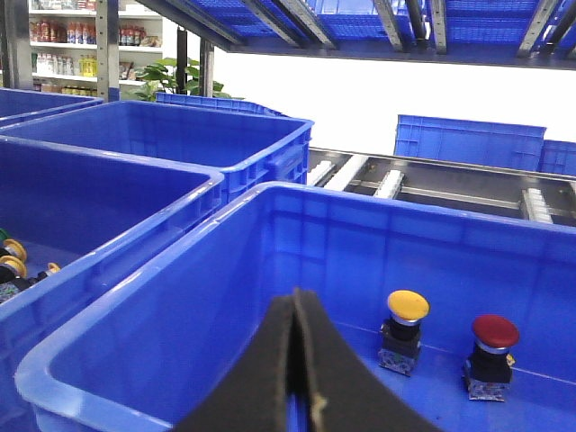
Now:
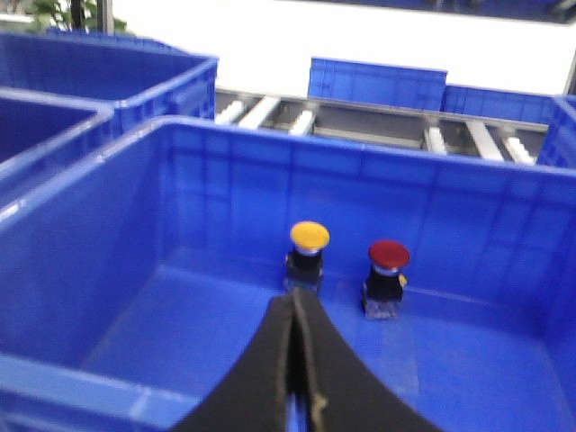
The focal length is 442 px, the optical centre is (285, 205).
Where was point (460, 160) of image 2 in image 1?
[574, 231]
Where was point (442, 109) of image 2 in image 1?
[540, 167]
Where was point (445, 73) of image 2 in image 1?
[543, 129]
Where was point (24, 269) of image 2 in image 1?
[149, 325]
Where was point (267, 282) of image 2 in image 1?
[361, 348]
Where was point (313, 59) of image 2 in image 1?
[400, 116]
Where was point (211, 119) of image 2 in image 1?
[305, 179]
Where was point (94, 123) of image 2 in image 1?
[208, 188]
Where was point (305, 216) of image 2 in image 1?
[403, 284]
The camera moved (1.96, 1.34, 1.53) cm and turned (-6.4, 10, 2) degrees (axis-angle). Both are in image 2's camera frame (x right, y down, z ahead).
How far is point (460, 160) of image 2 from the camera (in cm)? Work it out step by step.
Match in image 1: (574, 231)
Lens distortion: small
Without the rotation = (574, 231) rotated by (6.4, -10, -2) degrees = (474, 173)
Shift in x = 474 - 460 = 14 px
Pixels from centre = 474 - 285 = 189 px
Depth = (focal length * move right - pixels from centre * move ahead) / shift = (442 * 1.96 - 189 * 1.53) / 14 = (866.32 - 289.17) / 14 = 577.15 / 14 = 41.2 cm
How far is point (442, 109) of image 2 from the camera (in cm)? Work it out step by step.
Match in image 1: (540, 167)
Lens distortion: small
Without the rotation = (540, 167) rotated by (6.4, -10, -2) degrees = (447, 114)
Shift in x = 447 - 442 = 5 px, too small to triangulate
Depth: about 157.2 cm
